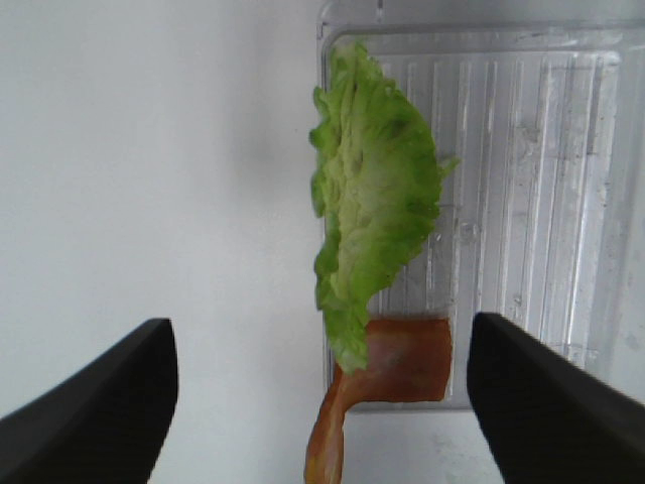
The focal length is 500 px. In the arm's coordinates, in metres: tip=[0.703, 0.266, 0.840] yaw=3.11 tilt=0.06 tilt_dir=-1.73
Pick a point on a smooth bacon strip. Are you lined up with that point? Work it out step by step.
Smooth bacon strip: pixel (410, 350)
Going straight down, the gripper lands at: (314, 217)
Gap right in the picture ~ 0.047 m
Gap up in the picture ~ -0.063 m
Picture right, in the arm's axes = (cos(yaw), sin(yaw)) = (cos(3.11), sin(3.11)) = (-1.000, 0.032)
Picture up, in the arm's axes = (-sin(yaw), cos(yaw)) = (-0.032, -1.000)
Move = gap right * picture right + gap up * picture up = 0.047 * (-1.000, 0.032) + (-0.063) * (-0.032, -1.000) = (-0.045, 0.065) m
Goal = tip + move = (0.703, 0.266) + (-0.045, 0.065) = (0.658, 0.331) m
Distance to move = sqrt((-0.045)**2 + 0.065**2) = 0.079 m
Lined up (within 0.02 m)? 0.079 >= 0.02, so no
